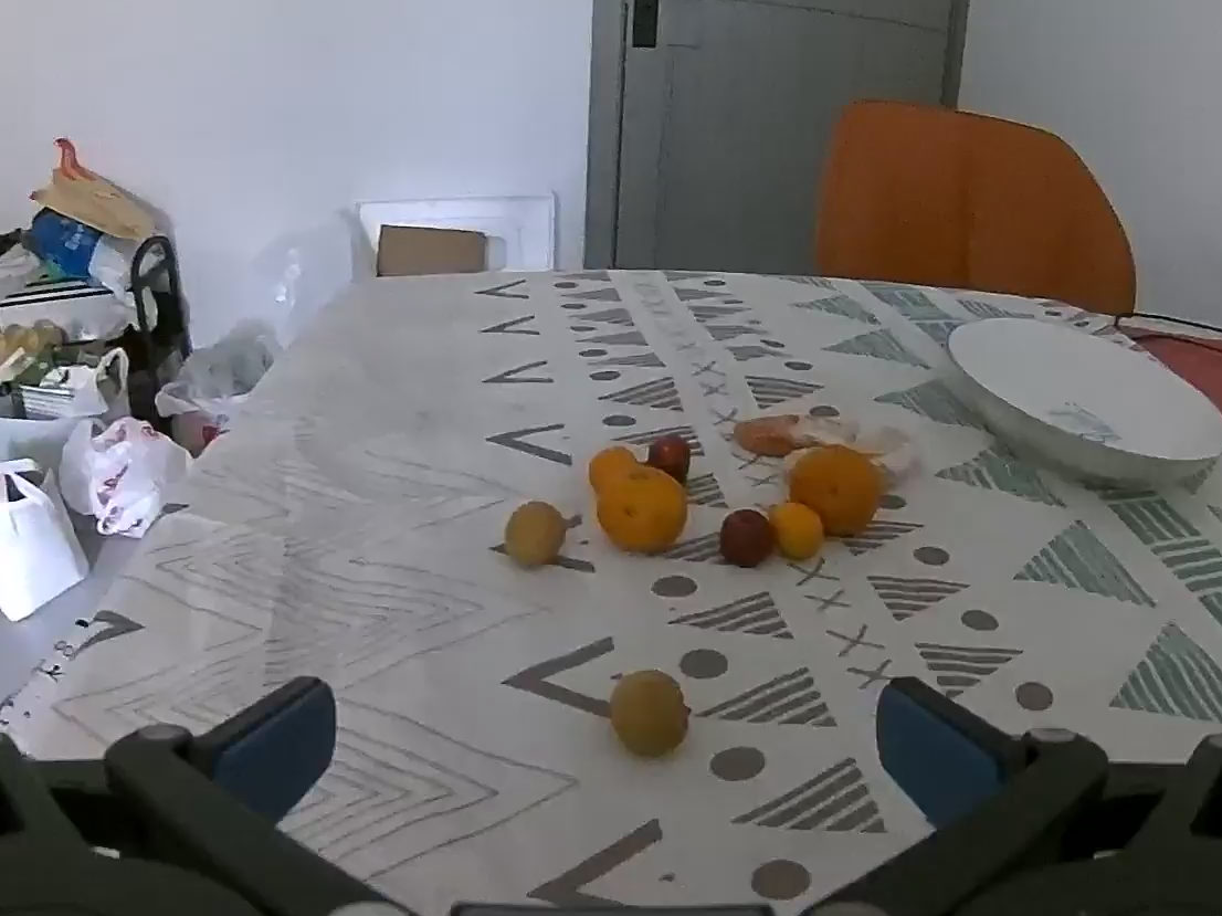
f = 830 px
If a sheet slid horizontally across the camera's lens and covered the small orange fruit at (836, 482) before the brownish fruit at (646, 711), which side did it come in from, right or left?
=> Right
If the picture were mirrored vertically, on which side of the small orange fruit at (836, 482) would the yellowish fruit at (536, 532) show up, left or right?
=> Left
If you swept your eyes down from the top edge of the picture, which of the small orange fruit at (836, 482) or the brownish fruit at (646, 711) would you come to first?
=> The small orange fruit
